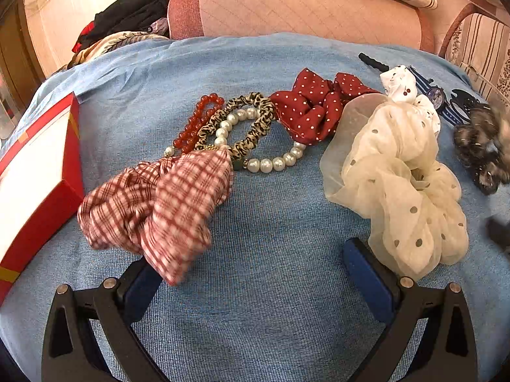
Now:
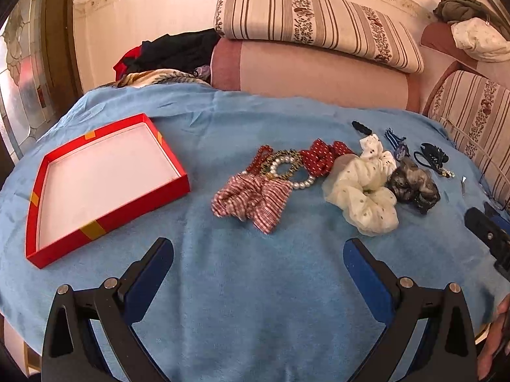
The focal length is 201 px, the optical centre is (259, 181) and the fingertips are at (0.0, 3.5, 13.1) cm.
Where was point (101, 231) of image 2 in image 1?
[13, 273]
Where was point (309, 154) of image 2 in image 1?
[289, 99]
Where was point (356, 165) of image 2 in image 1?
[390, 117]
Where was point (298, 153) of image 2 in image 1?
[267, 98]
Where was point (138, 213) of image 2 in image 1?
[37, 245]
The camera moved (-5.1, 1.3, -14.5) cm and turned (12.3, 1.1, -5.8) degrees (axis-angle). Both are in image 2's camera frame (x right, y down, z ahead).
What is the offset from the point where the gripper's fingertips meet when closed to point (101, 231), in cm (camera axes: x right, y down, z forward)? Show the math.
Same point in image 1: (13, 273)
Lens distortion: too large to triangulate
Depth ≈ 17.6 cm
Right of the camera ≈ -18.4 cm
Down from the camera ≈ 5.8 cm
From the fingertips = (right, down, depth) - fingertips = (-18.4, 5.8, 17.6) - (0.0, 3.5, 13.1) = (-18.4, 2.3, 4.5) cm
Between the fingers? no
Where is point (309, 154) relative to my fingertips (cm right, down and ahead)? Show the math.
Same point in image 1: (289, 99)
Lens distortion: small
With the camera's turn undone = (289, 99) rotated by (-12.3, -1.1, 5.8) degrees = (289, 149)
Parallax in x = 289 - 309 = -20 px
Pixels from centre = 289 - 259 = 30 px
Depth = (focal length · move right - pixels from centre · move ahead) / parallax = (201 · (-5.1) - 30 · (-14.5)) / (-20) = (-1025.1 - (-435)) / (-20) = -590.1 / (-20) = 29.5 cm
Right of the camera ≈ 7.5 cm
Down from the camera ≈ -4.0 cm
From the fingertips = (right, down, depth) - fingertips = (7.5, -4.0, 29.5) - (0.0, 3.5, 13.1) = (7.5, -7.5, 16.4) cm
Between the fingers? no
